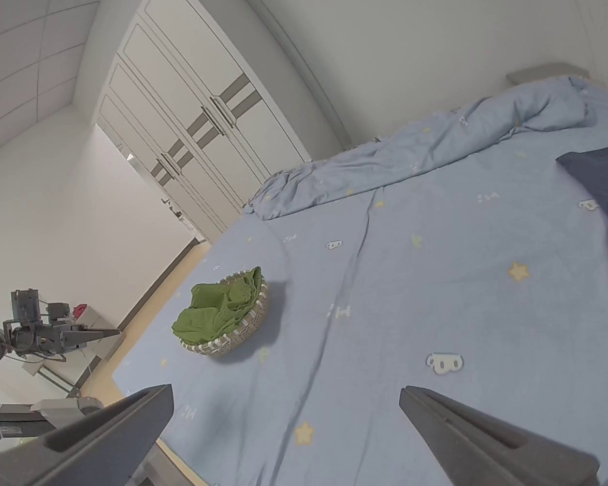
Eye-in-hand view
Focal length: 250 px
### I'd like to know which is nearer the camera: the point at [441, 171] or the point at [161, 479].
the point at [161, 479]

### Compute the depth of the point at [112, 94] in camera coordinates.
5.2 ft

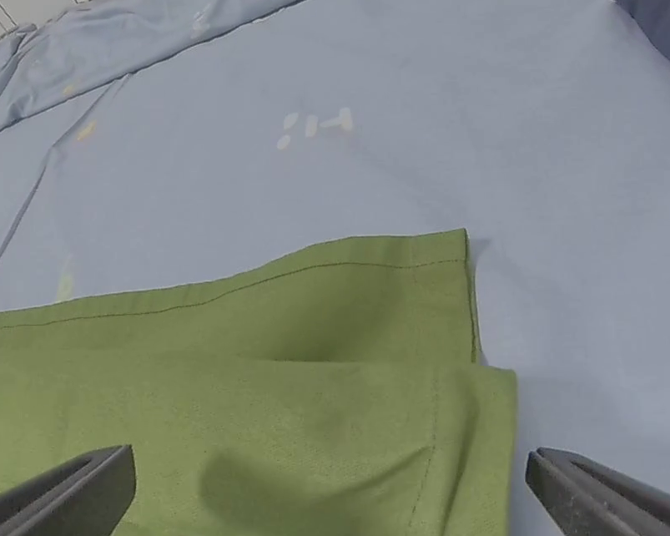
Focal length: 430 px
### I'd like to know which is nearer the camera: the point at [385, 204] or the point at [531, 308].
the point at [531, 308]

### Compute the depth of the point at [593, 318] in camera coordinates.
0.5 ft

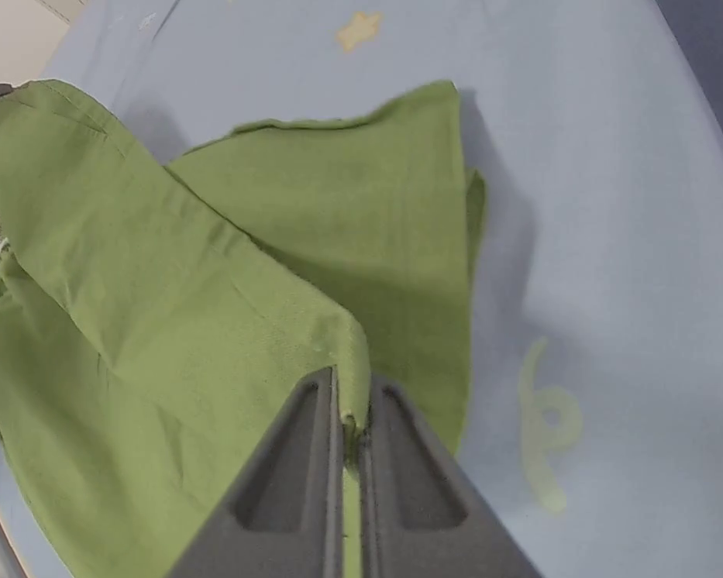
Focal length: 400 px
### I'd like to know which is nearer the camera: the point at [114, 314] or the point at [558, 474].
the point at [558, 474]

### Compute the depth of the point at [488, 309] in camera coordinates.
0.5 ft

